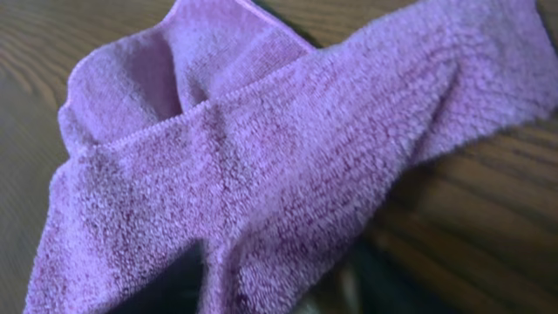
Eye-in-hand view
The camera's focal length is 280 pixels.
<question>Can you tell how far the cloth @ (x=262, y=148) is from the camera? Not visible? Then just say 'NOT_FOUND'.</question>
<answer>5.1 in</answer>
